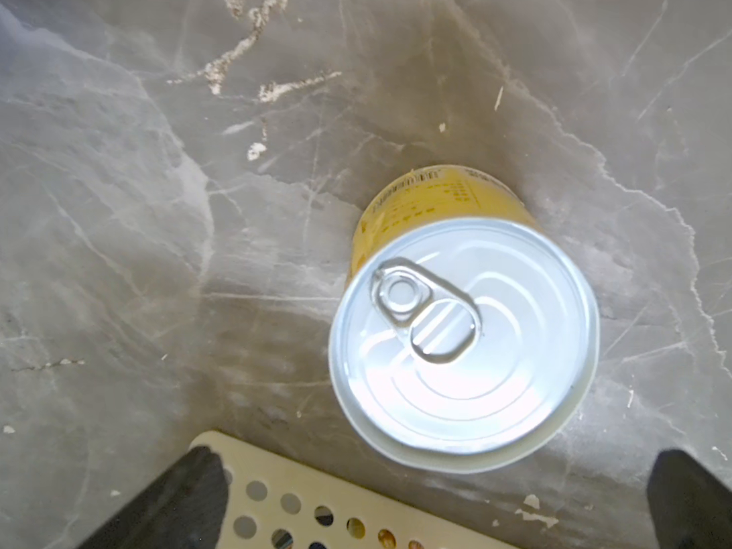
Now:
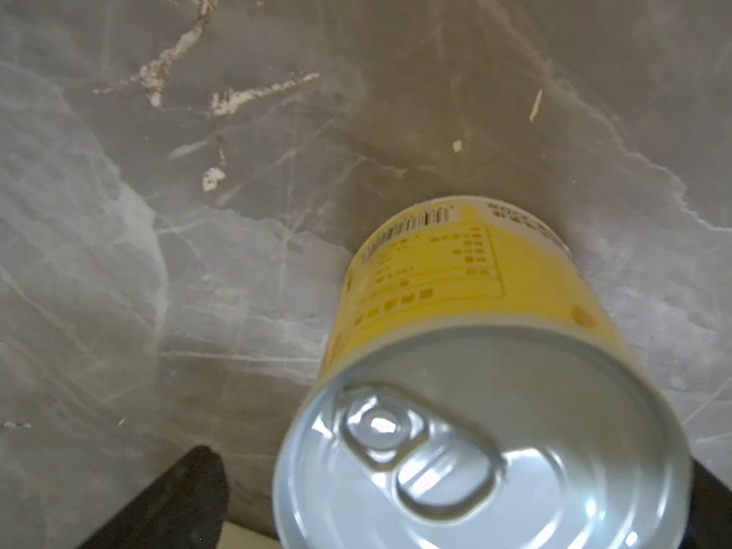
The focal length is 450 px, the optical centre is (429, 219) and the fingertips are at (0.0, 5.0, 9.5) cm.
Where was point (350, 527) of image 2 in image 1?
[378, 376]
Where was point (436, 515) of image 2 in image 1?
[436, 360]
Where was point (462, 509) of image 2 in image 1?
[454, 355]
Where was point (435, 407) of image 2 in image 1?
[436, 281]
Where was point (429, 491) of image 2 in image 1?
[431, 344]
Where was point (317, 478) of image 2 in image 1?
[357, 335]
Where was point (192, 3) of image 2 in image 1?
[249, 18]
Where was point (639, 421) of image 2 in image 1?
[570, 288]
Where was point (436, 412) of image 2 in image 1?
[437, 284]
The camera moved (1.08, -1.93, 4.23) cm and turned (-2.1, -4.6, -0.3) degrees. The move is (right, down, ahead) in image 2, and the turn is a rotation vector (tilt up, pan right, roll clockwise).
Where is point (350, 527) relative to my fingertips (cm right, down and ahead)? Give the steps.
In image 1: (378, 376)
Lens distortion: small
Corrected for the turn = (378, 376) rotated by (2.1, 4.6, 0.3) degrees = (414, 357)
Shift in y = 357 − 527 = -170 px
Pixels from centre = 357 − 219 = 138 px
Depth = (focal length × move down − pixels from centre × move ahead) / shift = (450 × (-1.93) − 138 × 4.23) / (-170) = (-868.5 − 583.74) / (-170) = -1452.24 / (-170) = 8.5 cm
Right of the camera ≈ -1.5 cm
Down from the camera ≈ 5.5 cm
From the fingertips = (right, down, depth) − fingertips = (-1.5, 5.5, 8.5) − (0.0, 5.0, 9.5) = (-1.5, 0.5, -1.0) cm
Is that point where the fingertips would close? yes
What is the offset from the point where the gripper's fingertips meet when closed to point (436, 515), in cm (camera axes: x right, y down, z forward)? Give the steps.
In image 1: (436, 360)
Lens distortion: small
Corrected for the turn = (436, 360) rotated by (2.1, 4.6, 0.3) degrees = (471, 343)
Shift in y = 343 − 515 = -172 px
Pixels from centre = 343 − 219 = 124 px
Depth = (focal length × move down − pixels from centre × move ahead) / shift = (450 × (-1.93) − 124 × 4.23) / (-172) = (-868.5 − 524.52) / (-172) = -1393.02 / (-172) = 8.1 cm
Right of the camera ≈ 0.1 cm
Down from the camera ≈ 5.0 cm
From the fingertips = (right, down, depth) − fingertips = (0.1, 5.0, 8.1) − (0.0, 5.0, 9.5) = (0.1, 0.0, -1.4) cm
Is that point where the fingertips would close? yes
